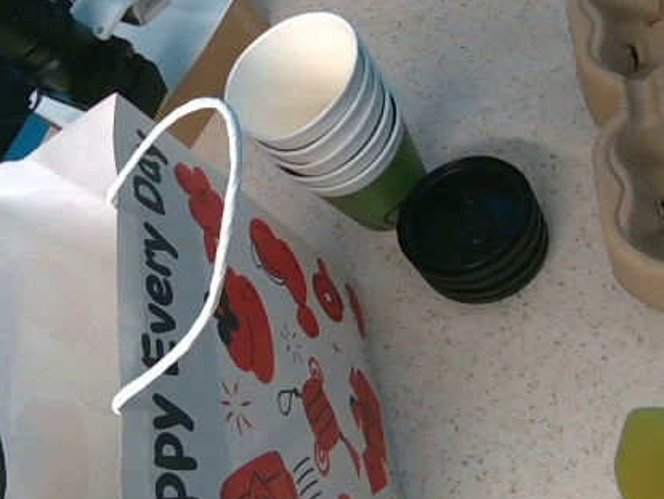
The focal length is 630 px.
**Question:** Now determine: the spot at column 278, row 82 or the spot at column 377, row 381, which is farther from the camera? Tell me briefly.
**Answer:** Farther: the spot at column 377, row 381

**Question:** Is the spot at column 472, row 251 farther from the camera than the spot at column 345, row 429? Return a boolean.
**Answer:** True

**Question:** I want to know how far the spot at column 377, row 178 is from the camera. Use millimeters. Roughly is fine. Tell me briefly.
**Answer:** The depth is 401 millimeters.

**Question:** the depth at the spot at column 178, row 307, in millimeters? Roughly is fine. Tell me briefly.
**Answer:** Its depth is about 248 millimeters.

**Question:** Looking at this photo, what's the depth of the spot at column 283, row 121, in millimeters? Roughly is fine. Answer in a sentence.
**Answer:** The camera is 377 millimeters from the spot at column 283, row 121.

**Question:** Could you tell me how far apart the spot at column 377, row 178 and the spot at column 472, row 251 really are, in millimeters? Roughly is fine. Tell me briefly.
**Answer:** It comes to 76 millimeters.

